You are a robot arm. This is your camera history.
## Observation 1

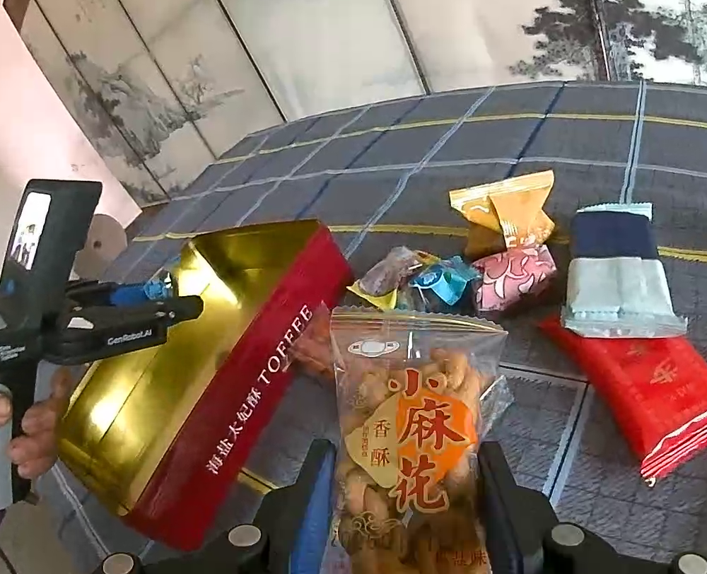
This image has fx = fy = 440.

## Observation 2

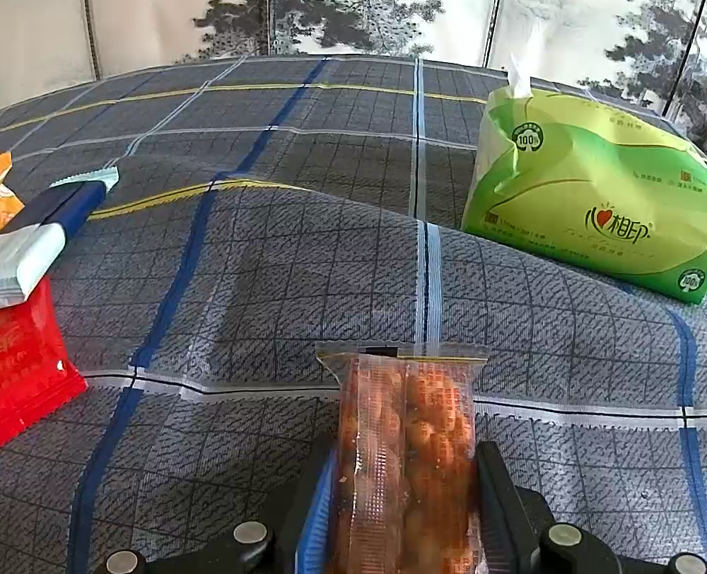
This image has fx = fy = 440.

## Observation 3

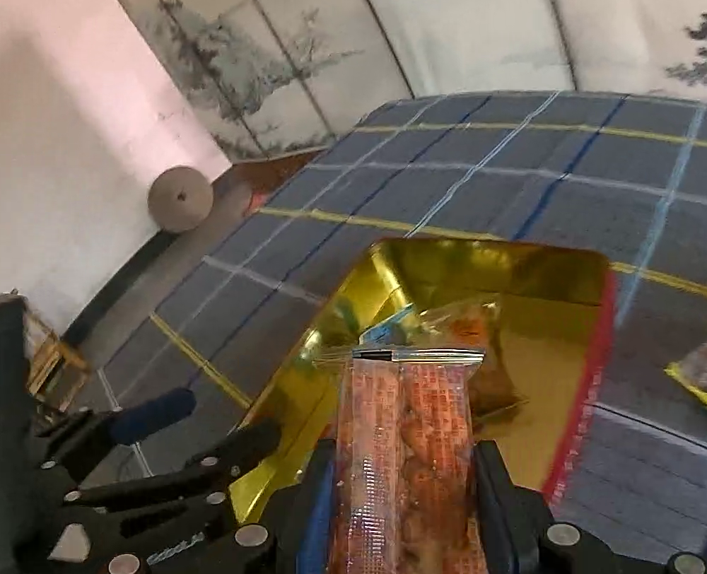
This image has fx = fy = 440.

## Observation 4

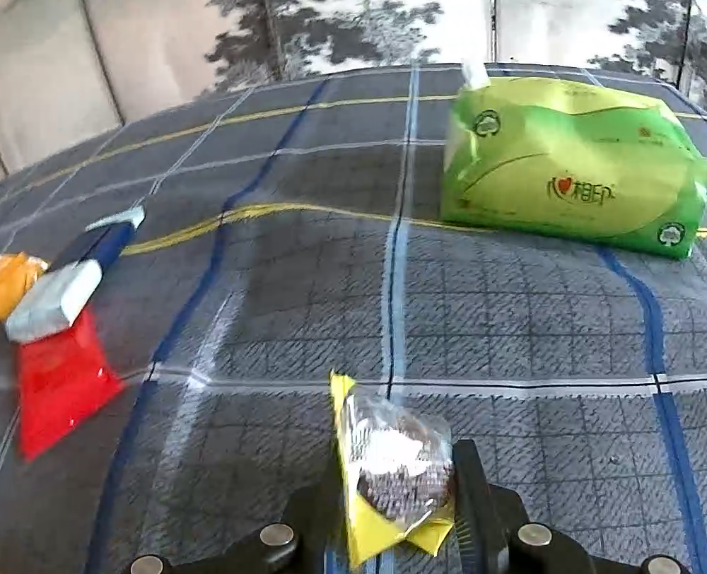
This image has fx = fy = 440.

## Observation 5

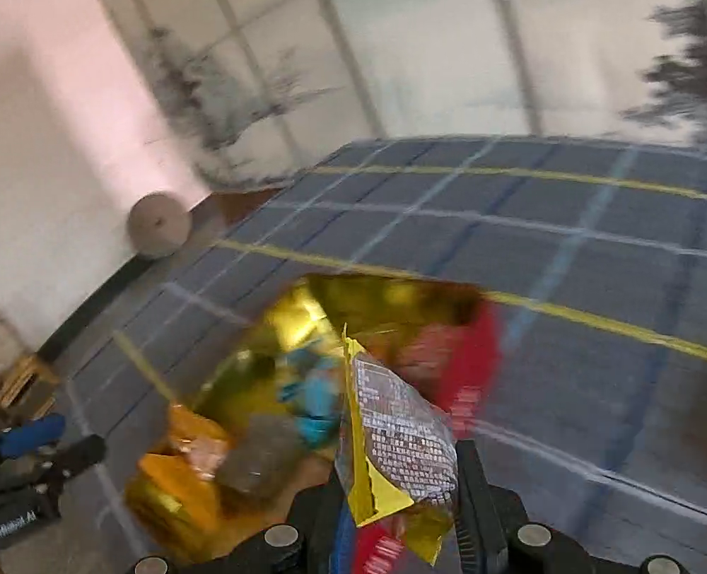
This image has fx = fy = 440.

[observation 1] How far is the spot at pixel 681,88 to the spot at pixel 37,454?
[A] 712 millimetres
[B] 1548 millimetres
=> [A] 712 millimetres
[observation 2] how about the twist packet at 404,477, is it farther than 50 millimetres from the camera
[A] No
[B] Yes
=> [B] Yes
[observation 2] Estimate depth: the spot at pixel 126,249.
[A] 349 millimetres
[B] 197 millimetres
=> [B] 197 millimetres
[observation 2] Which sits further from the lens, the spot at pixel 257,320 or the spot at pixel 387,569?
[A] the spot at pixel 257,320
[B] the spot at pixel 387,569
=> [A] the spot at pixel 257,320
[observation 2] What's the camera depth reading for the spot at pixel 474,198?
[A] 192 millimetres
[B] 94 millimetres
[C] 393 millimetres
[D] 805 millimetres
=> [A] 192 millimetres
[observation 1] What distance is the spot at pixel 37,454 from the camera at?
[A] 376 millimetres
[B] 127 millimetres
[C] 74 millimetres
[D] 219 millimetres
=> [D] 219 millimetres
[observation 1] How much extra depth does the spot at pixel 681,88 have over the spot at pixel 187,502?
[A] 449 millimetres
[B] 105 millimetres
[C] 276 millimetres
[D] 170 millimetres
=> [D] 170 millimetres
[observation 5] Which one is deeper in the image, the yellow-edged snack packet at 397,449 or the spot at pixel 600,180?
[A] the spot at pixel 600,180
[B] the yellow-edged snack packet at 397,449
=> [A] the spot at pixel 600,180
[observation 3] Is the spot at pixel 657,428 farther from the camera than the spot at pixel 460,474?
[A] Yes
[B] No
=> [A] Yes
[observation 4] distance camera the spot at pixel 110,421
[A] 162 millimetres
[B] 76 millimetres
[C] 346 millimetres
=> [A] 162 millimetres
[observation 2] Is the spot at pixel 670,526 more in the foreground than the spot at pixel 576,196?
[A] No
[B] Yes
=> [B] Yes
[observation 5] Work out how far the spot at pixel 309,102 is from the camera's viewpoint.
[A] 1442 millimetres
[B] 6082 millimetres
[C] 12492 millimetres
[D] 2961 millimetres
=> [A] 1442 millimetres
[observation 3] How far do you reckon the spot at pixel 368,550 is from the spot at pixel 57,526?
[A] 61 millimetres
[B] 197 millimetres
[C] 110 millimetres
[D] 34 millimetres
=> [C] 110 millimetres
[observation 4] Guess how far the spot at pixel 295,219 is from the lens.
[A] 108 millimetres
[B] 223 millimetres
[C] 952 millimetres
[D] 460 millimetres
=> [B] 223 millimetres
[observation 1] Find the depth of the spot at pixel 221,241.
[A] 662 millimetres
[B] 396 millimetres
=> [B] 396 millimetres
